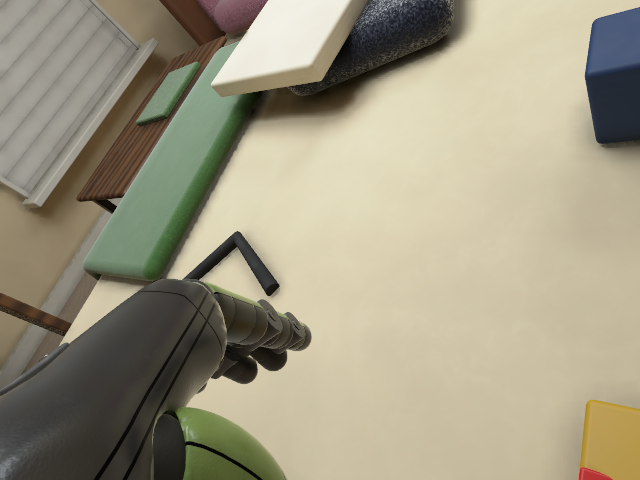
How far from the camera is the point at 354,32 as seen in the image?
0.890m

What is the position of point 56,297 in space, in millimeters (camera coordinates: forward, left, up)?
(2821, 1695, -370)

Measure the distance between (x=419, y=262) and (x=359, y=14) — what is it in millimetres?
572

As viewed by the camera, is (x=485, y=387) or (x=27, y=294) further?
(x=27, y=294)

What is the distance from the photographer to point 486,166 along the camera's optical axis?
64.5 cm

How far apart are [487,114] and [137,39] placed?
3.294 metres

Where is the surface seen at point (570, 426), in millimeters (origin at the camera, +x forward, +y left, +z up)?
(422, -241, -180)

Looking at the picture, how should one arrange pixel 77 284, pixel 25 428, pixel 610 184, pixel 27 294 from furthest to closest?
pixel 77 284 > pixel 27 294 > pixel 610 184 > pixel 25 428

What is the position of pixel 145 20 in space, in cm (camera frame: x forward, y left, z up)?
(330.6, 131.6, 165.5)

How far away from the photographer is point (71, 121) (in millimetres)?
2844

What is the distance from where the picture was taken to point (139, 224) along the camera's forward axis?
106.9 cm

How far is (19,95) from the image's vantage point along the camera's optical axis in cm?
261.9

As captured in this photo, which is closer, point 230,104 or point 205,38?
point 230,104

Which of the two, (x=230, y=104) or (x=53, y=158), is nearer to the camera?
(x=230, y=104)

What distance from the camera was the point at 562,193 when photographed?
0.556 metres

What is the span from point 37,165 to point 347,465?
2898 millimetres

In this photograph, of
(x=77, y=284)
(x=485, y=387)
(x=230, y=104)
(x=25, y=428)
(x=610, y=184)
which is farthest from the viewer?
(x=77, y=284)

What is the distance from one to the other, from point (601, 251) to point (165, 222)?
0.841m

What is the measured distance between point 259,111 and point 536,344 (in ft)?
2.963

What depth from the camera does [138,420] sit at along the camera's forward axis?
0.271 feet

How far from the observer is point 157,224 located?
1016 millimetres

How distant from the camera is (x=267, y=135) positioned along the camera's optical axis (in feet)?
3.477

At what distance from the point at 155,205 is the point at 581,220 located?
2.975ft
